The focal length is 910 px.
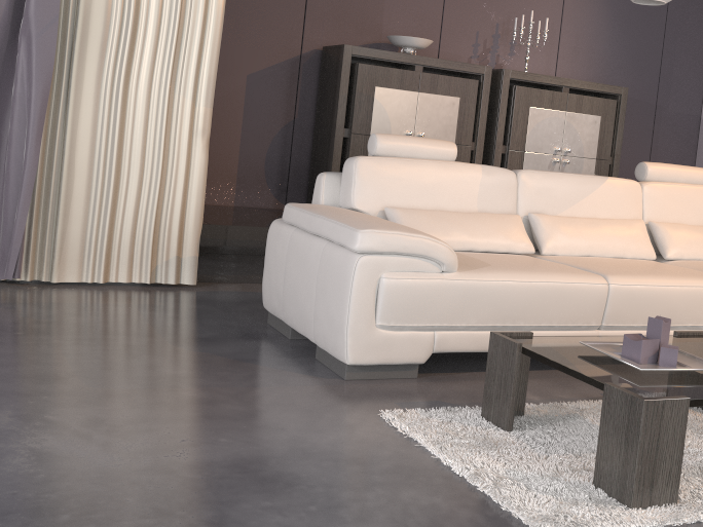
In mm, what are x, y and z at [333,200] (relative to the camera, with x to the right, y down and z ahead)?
(-76, -267, 3869)

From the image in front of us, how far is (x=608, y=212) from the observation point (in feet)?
14.0

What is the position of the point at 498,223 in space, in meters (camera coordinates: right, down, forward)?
(0.64, -0.17, 3.90)

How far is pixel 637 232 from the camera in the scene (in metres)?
4.23

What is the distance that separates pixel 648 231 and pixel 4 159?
3022 mm

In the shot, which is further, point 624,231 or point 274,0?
point 274,0

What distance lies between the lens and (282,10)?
5.68 m

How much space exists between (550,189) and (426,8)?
2.42 m

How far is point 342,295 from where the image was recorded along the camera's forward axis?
3143 millimetres

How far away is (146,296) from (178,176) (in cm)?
61

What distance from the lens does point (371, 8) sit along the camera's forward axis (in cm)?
592

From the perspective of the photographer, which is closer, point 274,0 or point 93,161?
point 93,161

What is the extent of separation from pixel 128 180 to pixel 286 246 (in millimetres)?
1103

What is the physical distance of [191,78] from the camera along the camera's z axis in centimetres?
438

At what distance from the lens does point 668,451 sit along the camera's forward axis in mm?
2265

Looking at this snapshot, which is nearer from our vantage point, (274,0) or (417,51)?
(274,0)

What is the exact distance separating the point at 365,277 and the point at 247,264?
1820mm

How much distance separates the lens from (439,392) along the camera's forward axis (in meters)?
3.14

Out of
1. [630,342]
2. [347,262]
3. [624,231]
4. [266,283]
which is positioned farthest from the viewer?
[624,231]

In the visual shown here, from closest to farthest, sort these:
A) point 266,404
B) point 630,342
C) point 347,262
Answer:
point 630,342, point 266,404, point 347,262

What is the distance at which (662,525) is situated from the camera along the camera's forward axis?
2165 mm

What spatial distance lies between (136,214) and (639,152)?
4248 mm

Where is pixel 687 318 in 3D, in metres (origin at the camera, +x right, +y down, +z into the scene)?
(1.38, 0.23, 3.71)
